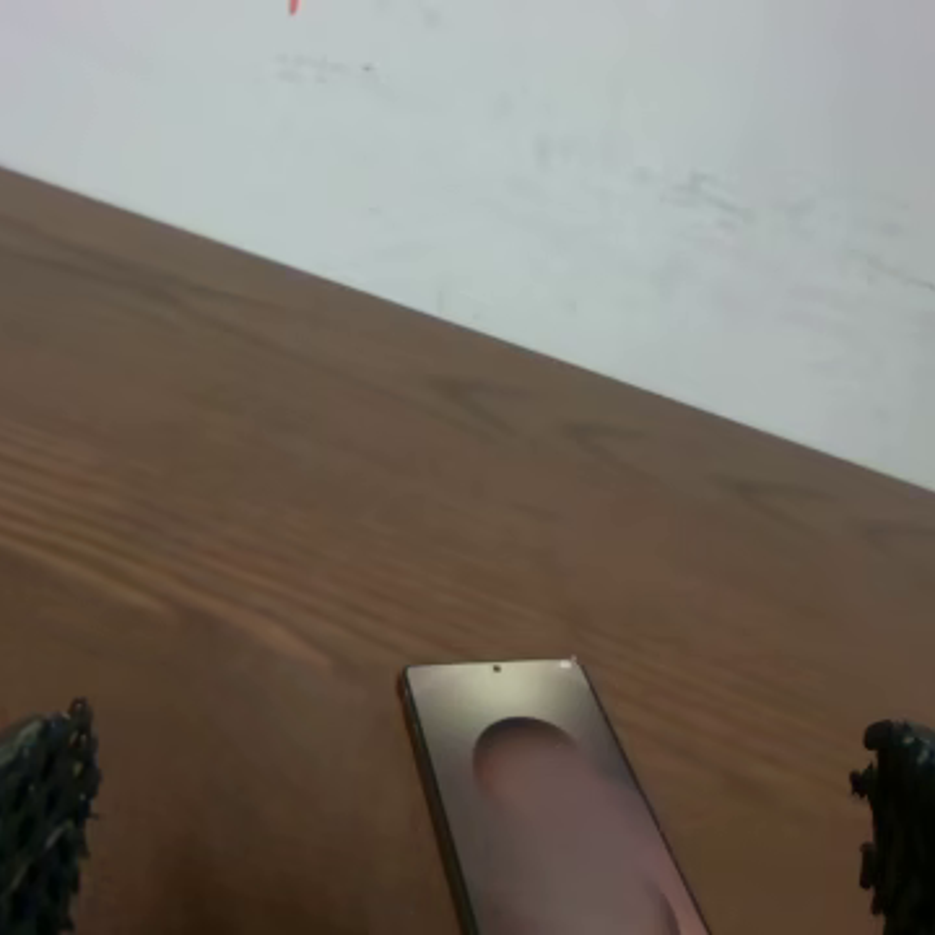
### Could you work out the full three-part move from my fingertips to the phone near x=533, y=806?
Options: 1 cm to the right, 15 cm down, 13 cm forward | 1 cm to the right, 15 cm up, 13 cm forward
1 cm to the right, 15 cm down, 13 cm forward

